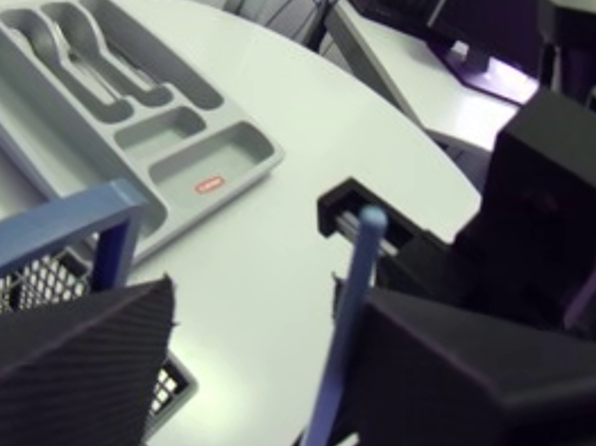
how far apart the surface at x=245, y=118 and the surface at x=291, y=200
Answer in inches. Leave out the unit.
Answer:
4
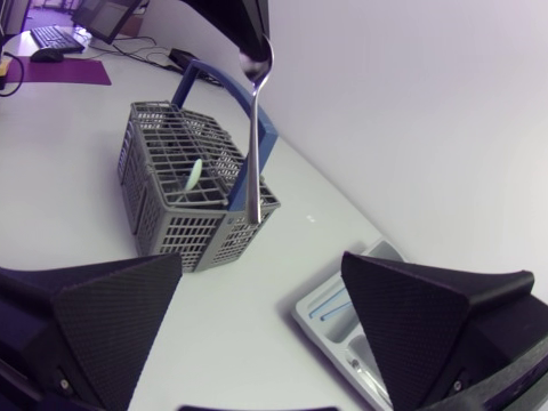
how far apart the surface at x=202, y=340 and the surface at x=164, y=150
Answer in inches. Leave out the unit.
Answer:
9
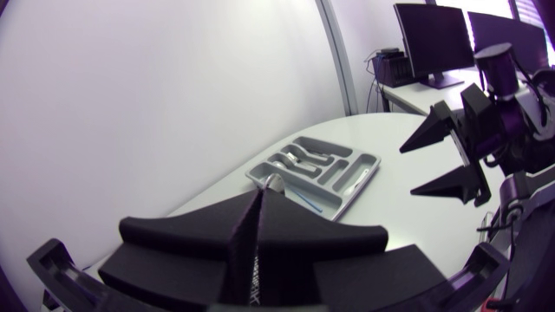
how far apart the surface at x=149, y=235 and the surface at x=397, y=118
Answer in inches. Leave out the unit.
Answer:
37
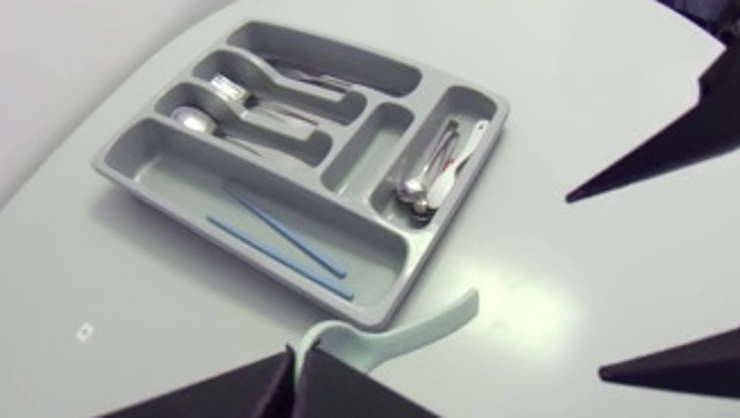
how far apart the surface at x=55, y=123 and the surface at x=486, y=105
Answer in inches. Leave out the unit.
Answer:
22
